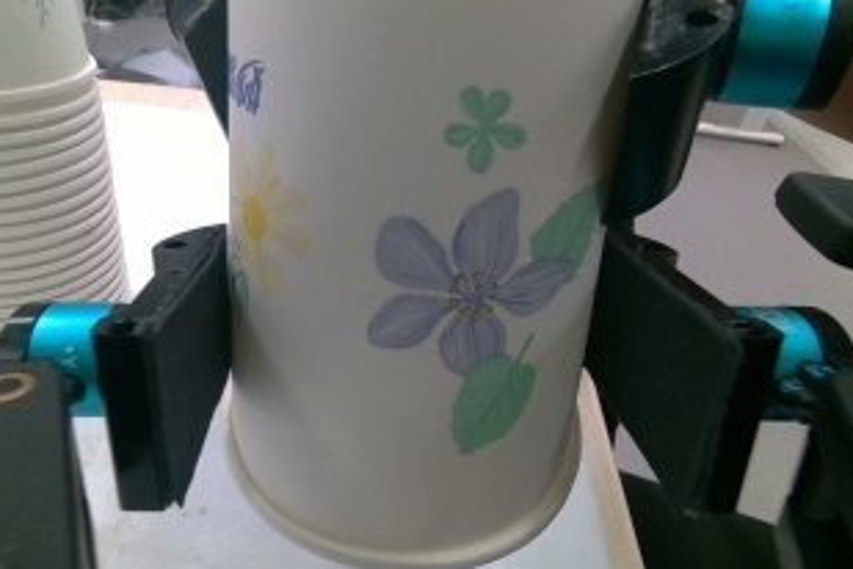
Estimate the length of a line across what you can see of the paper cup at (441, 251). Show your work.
Real size ≈ 5.1 cm
Endpoints: (233, 251), (600, 251)
Apparent size = 600 - 233 = 367 px
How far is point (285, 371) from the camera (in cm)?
8.5
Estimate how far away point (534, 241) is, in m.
0.074
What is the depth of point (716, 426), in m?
0.071
